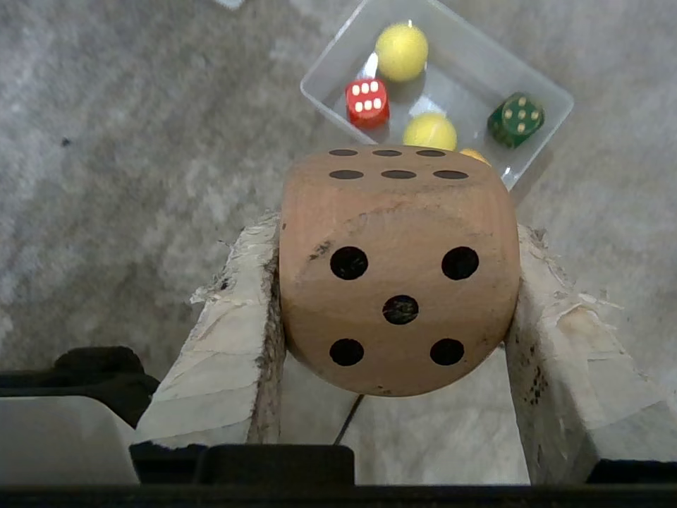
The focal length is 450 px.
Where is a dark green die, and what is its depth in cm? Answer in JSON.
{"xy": [517, 117], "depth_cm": 54.2}
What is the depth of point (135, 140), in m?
0.622
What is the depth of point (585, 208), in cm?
58.7
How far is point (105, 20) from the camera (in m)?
0.632
